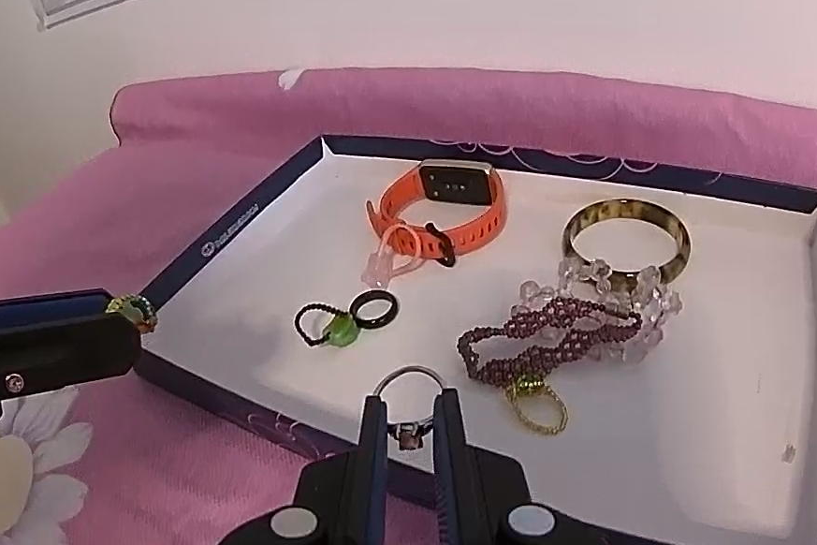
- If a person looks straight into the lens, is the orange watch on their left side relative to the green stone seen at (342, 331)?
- Yes.
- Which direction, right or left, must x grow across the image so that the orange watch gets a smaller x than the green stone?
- Left.
